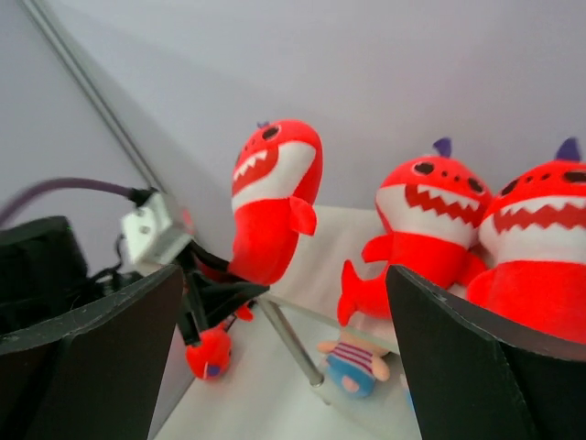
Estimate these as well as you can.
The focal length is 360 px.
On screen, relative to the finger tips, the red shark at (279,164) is higher.
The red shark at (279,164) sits 21.8 cm from the gripper's fingertips.
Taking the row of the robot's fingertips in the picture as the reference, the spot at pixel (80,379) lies below it.
